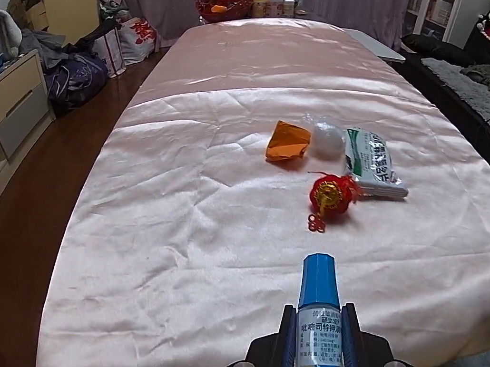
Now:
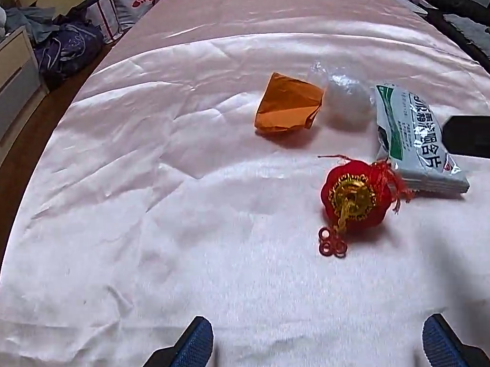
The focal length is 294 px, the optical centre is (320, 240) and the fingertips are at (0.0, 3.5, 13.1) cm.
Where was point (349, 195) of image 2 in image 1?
[325, 192]
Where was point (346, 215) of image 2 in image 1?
[324, 204]
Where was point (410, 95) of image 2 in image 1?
[370, 134]
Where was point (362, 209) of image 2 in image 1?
[334, 201]
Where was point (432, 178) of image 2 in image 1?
[381, 187]
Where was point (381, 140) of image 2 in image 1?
[347, 164]
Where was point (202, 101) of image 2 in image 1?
[227, 138]
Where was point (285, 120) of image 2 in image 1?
[286, 151]
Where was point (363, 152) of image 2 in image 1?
[337, 173]
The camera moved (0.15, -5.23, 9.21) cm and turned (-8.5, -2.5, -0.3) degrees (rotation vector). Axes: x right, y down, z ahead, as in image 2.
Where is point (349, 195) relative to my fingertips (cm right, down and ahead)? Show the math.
In image 1: (325, 192)
Lens distortion: small
Corrected for the turn = (325, 192) rotated by (8.5, 2.5, 0.3) degrees = (339, 146)
Disparity in y = 146 - 195 = -49 px
Pixels from centre = 146 - 240 = -94 px
Depth = (focal length · move down - pixels from centre · move ahead) / disparity = (294 · (-5.23) - (-94) · 9.21) / (-49) = (-1537.62 - (-865.74)) / (-49) = -671.88 / (-49) = 13.7 cm
Right of the camera = (x - centre x) · depth / focal length = (349 - 320) · 13.7 / 294 = 1.4 cm
Down from the camera = (y - centre y) · depth / focal length = (195 - 240) · 13.7 / 294 = -2.1 cm
From the fingertips = (right, down, depth) - fingertips = (1.4, -2.1, 13.7) - (0.0, 3.5, 13.1) = (1.4, -5.6, 0.6) cm
If I closed now, would that point be between the fingertips? no
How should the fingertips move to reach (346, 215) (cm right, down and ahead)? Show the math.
In image 1: (324, 204)
Lens distortion: small
Corrected for the turn = (324, 204) rotated by (8.5, 2.5, 0.3) degrees = (337, 159)
Disparity in y = 159 - 215 = -56 px
Pixels from centre = 159 - 240 = -81 px
Depth = (focal length · move down - pixels from centre · move ahead) / disparity = (294 · (-5.23) - (-81) · 9.21) / (-56) = (-1537.62 - (-746.01)) / (-56) = -791.61 / (-56) = 14.1 cm
Right of the camera = (x - centre x) · depth / focal length = (346 - 320) · 14.1 / 294 = 1.2 cm
Down from the camera = (y - centre y) · depth / focal length = (215 - 240) · 14.1 / 294 = -1.2 cm
From the fingertips = (right, down, depth) - fingertips = (1.2, -1.2, 14.1) - (0.0, 3.5, 13.1) = (1.2, -4.7, 1.0) cm
If I closed now, would that point be between the fingertips? no
